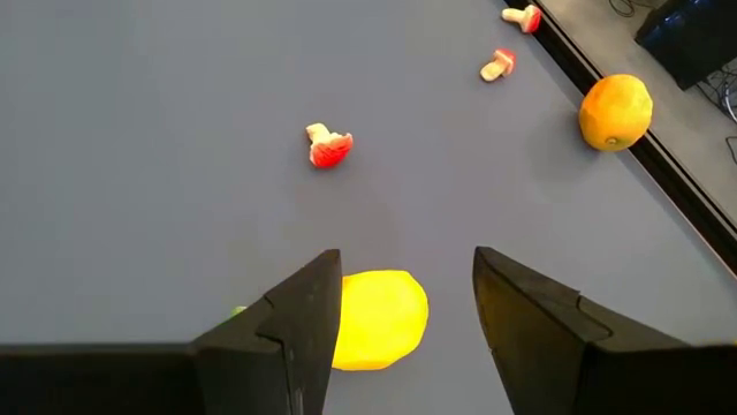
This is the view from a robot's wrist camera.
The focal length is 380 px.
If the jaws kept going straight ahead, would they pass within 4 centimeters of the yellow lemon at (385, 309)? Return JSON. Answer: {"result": false}
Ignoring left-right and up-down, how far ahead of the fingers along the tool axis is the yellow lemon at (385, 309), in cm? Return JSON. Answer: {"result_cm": 5.9}
